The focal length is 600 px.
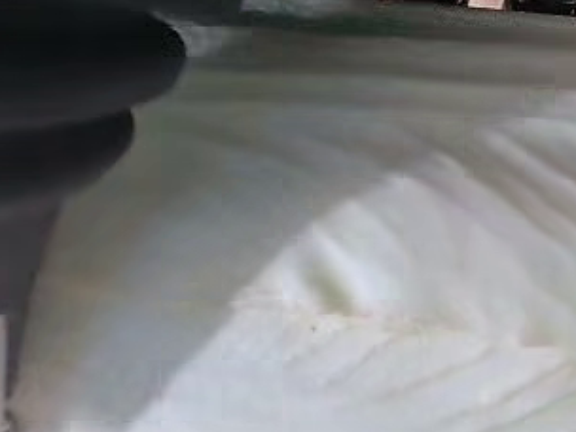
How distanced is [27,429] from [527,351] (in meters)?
0.07

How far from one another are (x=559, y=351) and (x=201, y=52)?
2.56 inches

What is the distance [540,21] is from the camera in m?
0.09

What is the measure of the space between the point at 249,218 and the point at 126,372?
29mm

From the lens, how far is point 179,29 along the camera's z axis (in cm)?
9.0

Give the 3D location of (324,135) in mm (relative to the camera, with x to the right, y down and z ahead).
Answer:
(5, -11, 82)

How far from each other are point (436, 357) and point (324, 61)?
45mm

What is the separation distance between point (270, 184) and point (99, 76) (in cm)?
2.5

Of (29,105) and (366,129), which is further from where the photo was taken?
(366,129)

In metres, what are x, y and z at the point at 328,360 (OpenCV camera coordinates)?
(0.006, 0.020, 0.082)

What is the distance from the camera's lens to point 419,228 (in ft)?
0.28

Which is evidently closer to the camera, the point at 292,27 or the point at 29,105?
the point at 29,105

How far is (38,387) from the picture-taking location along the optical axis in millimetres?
90

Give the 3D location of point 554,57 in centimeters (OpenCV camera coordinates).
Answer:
(3.7, -2.2, 8.4)

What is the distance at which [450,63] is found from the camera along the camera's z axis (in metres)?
0.09

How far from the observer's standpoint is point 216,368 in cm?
8.3

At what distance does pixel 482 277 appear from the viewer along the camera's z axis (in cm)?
8.4

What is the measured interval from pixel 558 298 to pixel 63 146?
0.214 ft

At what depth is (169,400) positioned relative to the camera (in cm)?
8.8

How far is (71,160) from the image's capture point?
0.07 meters
